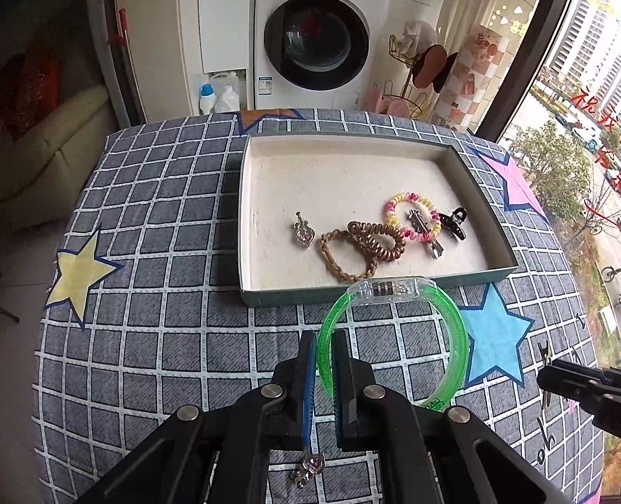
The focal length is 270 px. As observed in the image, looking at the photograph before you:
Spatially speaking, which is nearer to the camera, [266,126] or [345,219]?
[345,219]

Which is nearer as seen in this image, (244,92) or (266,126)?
(266,126)

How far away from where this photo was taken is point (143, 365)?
0.633 feet

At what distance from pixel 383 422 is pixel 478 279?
9.62 inches

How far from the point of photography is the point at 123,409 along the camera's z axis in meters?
0.168

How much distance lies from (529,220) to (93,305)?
2.003ft

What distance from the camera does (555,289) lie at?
0.879 feet

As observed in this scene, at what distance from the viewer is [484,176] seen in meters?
0.372

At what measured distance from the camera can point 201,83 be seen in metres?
1.093

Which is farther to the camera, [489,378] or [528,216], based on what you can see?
[528,216]

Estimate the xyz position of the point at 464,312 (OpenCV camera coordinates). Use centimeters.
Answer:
(15.9, 6.2, 24.3)

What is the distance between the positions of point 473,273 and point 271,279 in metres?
0.193

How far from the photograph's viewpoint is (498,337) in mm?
230

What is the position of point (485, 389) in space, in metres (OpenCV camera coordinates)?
(0.172, 0.133, 0.200)

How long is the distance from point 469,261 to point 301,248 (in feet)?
0.629

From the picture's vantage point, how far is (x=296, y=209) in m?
0.291

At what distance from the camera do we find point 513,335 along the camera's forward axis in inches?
9.10

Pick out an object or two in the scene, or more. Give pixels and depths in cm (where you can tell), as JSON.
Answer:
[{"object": "pink-yellow coil tie", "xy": [391, 208]}, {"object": "washing machine", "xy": [316, 43], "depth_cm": 94.4}, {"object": "braided band", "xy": [343, 258]}, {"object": "silver clip", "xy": [427, 234], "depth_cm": 26.8}, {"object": "brown coil tie", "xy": [376, 237]}, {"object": "silver pendant", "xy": [303, 230], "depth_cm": 27.1}]
